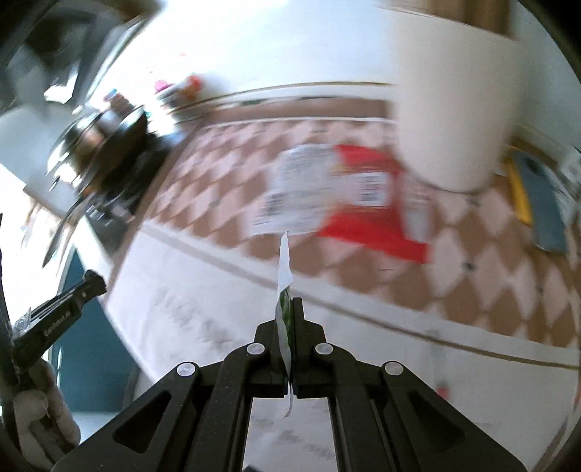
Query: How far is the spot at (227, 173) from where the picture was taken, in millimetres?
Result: 347 mm
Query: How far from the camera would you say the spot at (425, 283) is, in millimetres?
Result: 185 mm
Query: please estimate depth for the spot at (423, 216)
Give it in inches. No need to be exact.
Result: 8 in
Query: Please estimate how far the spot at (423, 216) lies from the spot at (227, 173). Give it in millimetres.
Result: 293 mm
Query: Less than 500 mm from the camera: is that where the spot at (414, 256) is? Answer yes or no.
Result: yes
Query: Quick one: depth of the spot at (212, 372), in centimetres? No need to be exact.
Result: 7 cm
